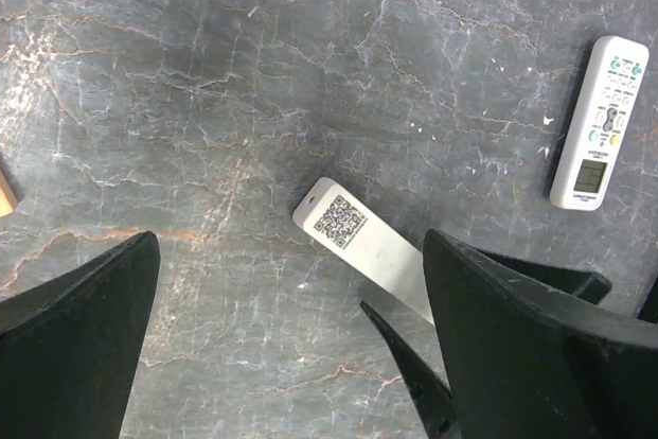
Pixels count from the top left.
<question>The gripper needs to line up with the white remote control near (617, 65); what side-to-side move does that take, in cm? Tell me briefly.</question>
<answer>23.8 centimetres to the right, approximately.</answer>
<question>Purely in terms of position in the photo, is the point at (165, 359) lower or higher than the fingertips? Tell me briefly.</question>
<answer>The point at (165, 359) is lower in the photo.</answer>
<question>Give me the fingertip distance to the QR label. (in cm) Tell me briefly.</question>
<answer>The gap is 13.6 centimetres.</answer>
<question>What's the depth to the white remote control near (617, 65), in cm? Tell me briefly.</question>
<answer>33.1 centimetres, roughly.</answer>
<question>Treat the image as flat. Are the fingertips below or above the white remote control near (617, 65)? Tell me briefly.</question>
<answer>The fingertips appear below the white remote control near (617, 65) in the image.</answer>
